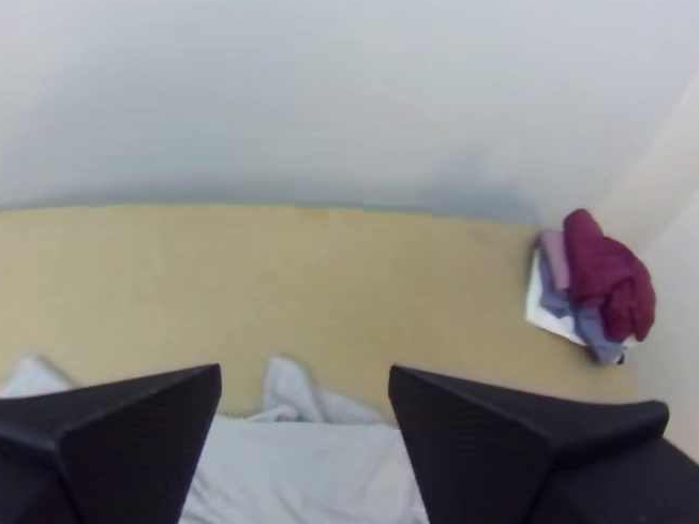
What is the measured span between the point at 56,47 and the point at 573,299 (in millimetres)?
780

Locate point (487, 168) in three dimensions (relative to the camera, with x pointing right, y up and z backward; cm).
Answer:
(26.7, 17.9, -66.2)

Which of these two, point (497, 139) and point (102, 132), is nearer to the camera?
point (102, 132)

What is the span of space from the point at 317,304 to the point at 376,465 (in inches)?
8.06

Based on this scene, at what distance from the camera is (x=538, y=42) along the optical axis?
0.45 metres

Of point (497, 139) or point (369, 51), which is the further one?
point (497, 139)

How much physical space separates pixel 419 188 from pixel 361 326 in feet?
1.02

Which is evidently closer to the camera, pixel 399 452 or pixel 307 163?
pixel 399 452

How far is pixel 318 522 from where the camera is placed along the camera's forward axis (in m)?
0.30

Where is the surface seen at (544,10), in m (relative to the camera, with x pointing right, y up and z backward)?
(0.301, 0.371, -0.396)

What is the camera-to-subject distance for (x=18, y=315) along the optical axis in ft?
0.98

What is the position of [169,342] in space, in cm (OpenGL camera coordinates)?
(-19.2, -8.6, -35.8)

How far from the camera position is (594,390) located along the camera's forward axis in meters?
0.53

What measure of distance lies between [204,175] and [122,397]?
481 millimetres

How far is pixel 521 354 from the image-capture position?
0.52m

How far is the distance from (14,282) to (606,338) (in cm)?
89.5

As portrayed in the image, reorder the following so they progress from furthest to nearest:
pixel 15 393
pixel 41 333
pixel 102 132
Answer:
pixel 102 132, pixel 41 333, pixel 15 393

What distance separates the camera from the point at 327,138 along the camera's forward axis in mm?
508

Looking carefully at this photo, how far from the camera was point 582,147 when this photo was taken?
27.00 inches

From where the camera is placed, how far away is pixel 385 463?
35.6 cm

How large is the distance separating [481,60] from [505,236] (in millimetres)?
350

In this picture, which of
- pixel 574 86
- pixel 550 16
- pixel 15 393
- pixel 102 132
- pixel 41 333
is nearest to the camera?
pixel 15 393

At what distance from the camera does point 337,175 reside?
570 millimetres
